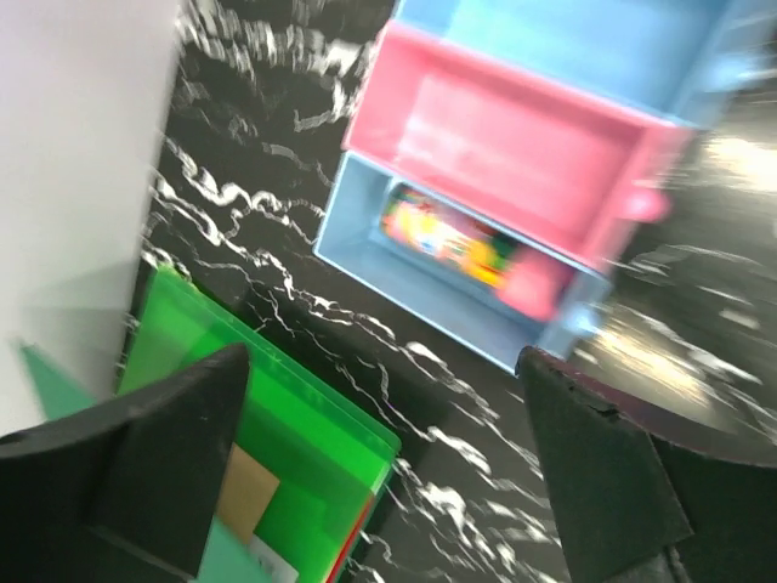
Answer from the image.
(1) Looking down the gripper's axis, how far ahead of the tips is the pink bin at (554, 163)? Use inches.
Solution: 7.2
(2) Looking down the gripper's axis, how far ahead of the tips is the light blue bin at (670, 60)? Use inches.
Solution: 7.7
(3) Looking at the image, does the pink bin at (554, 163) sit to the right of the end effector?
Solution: Yes.
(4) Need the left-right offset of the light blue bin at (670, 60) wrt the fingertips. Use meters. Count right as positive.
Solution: 0.161
